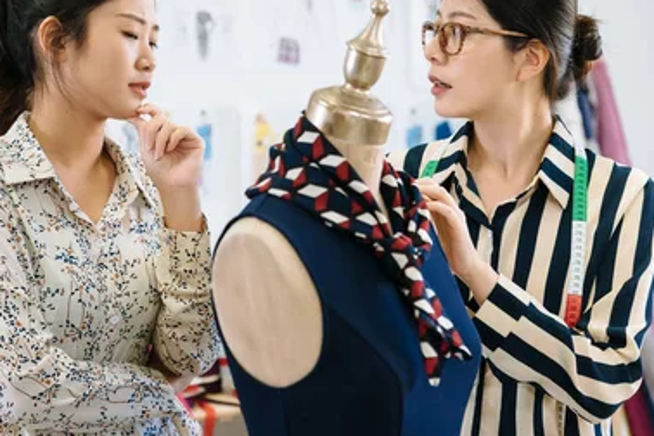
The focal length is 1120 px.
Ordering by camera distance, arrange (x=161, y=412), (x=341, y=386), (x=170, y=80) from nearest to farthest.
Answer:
1. (x=341, y=386)
2. (x=161, y=412)
3. (x=170, y=80)

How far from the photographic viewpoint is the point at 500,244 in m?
1.69

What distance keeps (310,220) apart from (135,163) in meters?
0.66

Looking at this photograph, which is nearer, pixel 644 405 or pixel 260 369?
pixel 260 369

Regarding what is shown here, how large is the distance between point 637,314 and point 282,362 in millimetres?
716

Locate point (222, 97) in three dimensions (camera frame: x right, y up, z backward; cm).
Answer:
(-31, 35, -330)

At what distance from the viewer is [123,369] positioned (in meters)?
1.53

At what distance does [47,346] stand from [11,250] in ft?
0.45

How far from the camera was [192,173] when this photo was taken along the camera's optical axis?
1.58 metres

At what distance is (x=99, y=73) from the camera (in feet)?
5.16

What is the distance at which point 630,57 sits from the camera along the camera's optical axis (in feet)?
13.1

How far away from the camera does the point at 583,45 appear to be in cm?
180

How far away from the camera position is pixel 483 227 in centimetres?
171

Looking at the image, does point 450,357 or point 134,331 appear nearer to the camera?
point 450,357

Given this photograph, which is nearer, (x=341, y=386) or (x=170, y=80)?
(x=341, y=386)

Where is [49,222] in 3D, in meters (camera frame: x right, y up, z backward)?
(-0.38, -0.01, -1.55)

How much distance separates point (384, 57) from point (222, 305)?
1.00 ft

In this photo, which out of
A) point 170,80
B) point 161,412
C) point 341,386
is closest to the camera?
point 341,386

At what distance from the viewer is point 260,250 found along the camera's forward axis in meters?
1.11

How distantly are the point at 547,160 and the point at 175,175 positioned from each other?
0.55 m

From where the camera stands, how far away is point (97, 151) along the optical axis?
1665 millimetres

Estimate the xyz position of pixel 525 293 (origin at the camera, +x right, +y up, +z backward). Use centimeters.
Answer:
(27, -10, -152)

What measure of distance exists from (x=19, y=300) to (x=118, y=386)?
170 mm
